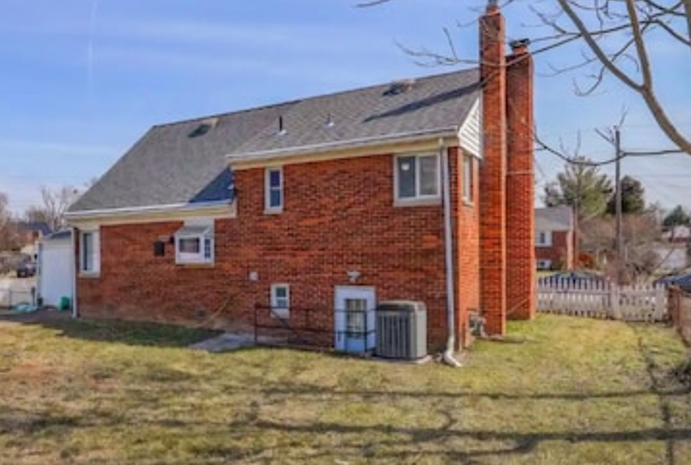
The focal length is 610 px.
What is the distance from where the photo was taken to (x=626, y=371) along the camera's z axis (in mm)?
10700

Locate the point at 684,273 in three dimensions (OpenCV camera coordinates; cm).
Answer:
(1705, 214, 3486)

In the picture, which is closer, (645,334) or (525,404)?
(525,404)

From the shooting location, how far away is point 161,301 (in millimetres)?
15031

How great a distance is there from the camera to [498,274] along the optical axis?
13704 mm

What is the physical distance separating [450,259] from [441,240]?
1.33 feet

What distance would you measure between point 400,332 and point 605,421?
13.6 ft

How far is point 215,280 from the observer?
47.0 feet

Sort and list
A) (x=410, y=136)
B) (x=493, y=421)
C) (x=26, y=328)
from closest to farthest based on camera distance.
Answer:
(x=493, y=421), (x=410, y=136), (x=26, y=328)

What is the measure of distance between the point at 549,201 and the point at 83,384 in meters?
49.8

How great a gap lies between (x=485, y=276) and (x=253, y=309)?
5.09 metres

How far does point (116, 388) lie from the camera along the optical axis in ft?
27.9

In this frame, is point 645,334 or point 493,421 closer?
point 493,421

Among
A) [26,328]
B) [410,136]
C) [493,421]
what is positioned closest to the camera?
[493,421]

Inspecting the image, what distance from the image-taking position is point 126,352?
11.3 meters

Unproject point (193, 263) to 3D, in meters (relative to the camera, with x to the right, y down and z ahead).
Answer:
(-3.73, 0.76, 14.59)

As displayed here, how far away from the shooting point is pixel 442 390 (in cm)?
905

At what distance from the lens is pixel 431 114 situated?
12713 millimetres

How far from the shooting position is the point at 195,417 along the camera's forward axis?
284 inches

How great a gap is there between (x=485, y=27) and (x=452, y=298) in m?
6.38

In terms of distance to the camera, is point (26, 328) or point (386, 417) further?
point (26, 328)

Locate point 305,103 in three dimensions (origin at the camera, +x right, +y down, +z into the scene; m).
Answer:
(-1.12, -3.47, 16.59)

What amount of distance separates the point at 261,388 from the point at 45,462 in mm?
3772
